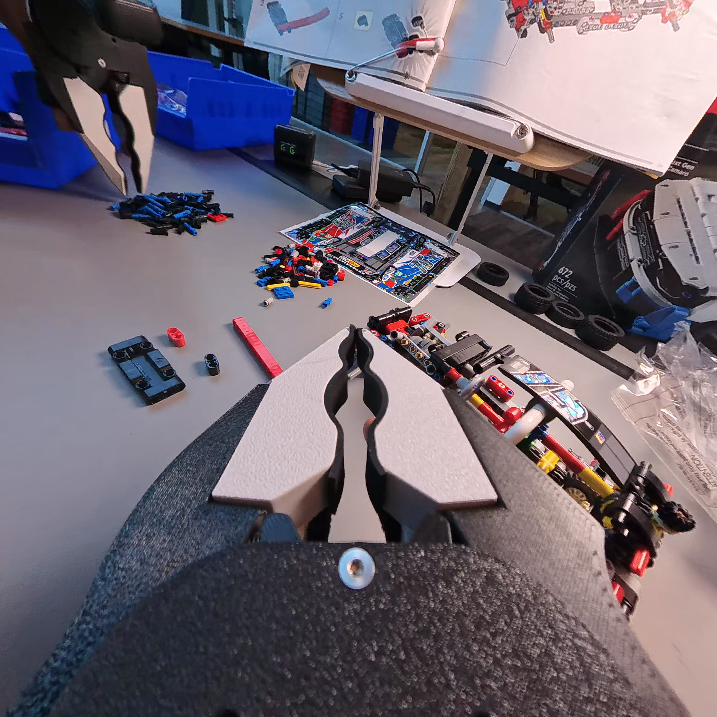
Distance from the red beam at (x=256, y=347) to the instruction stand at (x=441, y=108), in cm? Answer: 29.9
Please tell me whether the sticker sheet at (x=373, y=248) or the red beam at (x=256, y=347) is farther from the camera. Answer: sticker sheet
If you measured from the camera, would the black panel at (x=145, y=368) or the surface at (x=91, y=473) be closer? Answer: surface at (x=91, y=473)
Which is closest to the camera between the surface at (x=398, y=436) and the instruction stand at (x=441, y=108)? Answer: surface at (x=398, y=436)
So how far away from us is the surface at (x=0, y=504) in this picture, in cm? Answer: 13.9
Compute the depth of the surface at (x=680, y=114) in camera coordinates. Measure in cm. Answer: 26.1
